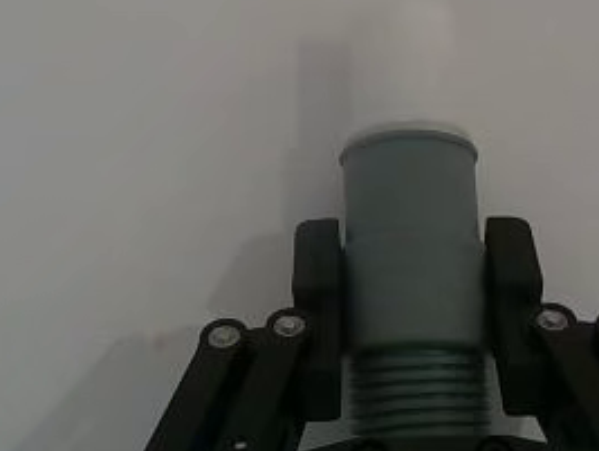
### Can you measure the spot at pixel (422, 411) to the spot at pixel (512, 146) (mm)? Leave out the unit.
54

### How far apart are the spot at pixel (447, 391) and the spot at pixel (279, 160) in real space, point to point (mm)? Leave out the unit.
52

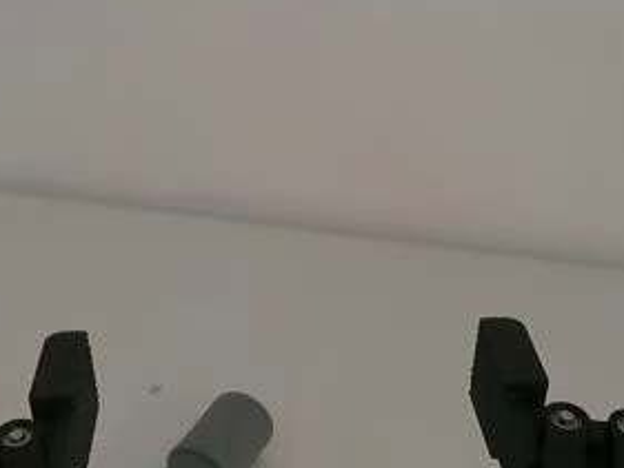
### Can you measure the spot at pixel (449, 424) to the spot at pixel (582, 18) (mm)? Leave out the unit.
197

### How far apart are the spot at pixel (354, 140) and the spot at pixel (187, 384) in real space, point to point (mm)? Leave out the unit.
161

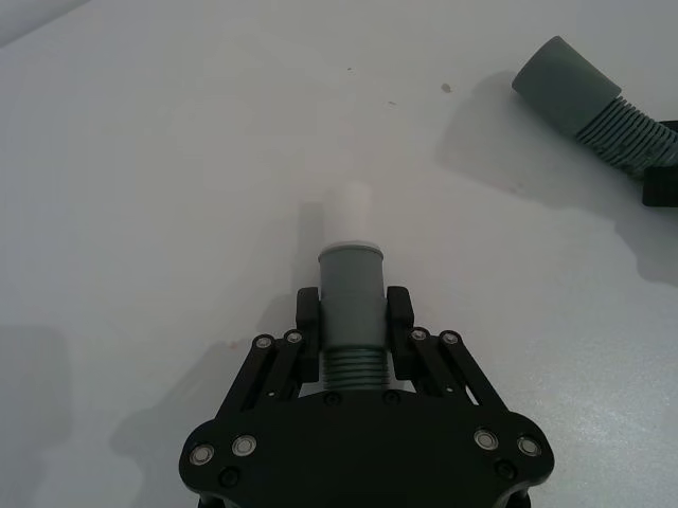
### Can you measure the spot at pixel (587, 332) to the spot at pixel (516, 114) (mm)? Leave out the unit.
110

### How far apart are the spot at pixel (588, 437) and the spot at pixel (165, 342) in real space, point to point (mm)? Leave out the unit.
160

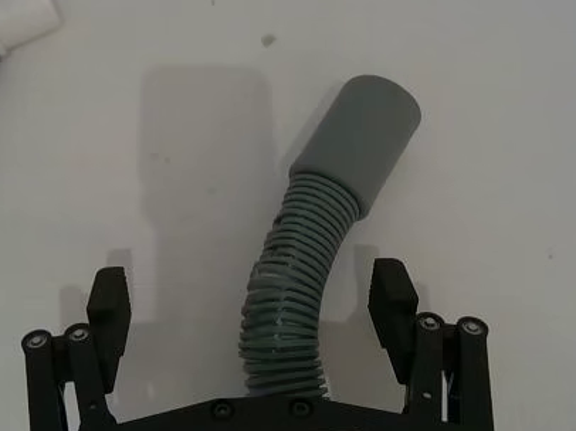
### Can you measure the spot at pixel (346, 314) to the spot at pixel (268, 115) (mm)? Leave out the unit.
77

### How far apart are the spot at pixel (82, 173) and the spot at pixel (525, 244) in real space, point to point (mm)? Leave out the unit.
151

